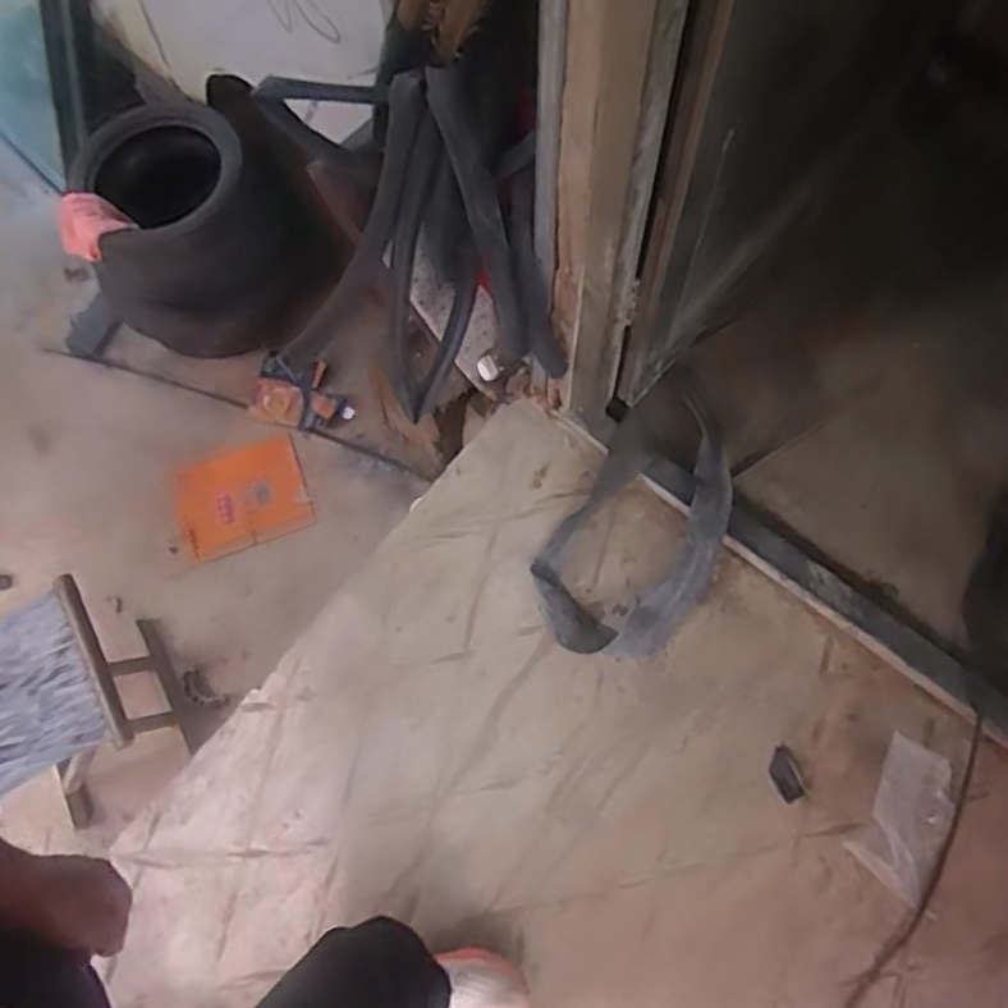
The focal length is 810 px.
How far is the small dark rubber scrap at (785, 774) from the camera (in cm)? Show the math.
Opposite edges: (774, 748), (801, 798)
True span ≈ 7.7 cm
Span in pixels = sqrt((801 - 774)^2 + (798 - 748)^2) = 57 px
Distance from the camera = focal length * true span / span in pixels = 810 * 7.7 / 57 = 109.4 cm
